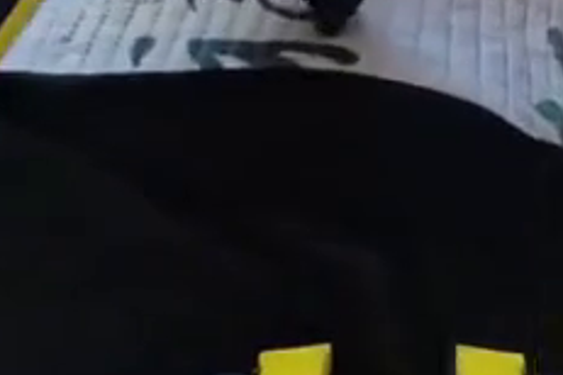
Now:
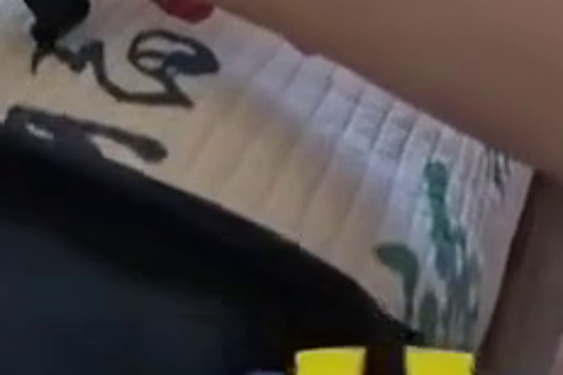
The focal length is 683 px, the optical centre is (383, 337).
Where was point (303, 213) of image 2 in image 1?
[454, 63]
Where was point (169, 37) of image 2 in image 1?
out of view
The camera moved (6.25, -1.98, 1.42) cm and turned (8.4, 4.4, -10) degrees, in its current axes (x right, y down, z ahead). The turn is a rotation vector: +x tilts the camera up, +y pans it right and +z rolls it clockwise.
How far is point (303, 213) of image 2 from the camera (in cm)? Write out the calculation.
Same point in image 1: (454, 63)
Lens distortion: too large to triangulate
Estimated depth: about 30.3 cm
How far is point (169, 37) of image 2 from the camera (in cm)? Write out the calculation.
Same point in image 1: out of view, so can't triangulate
Estimated depth: about 35.4 cm
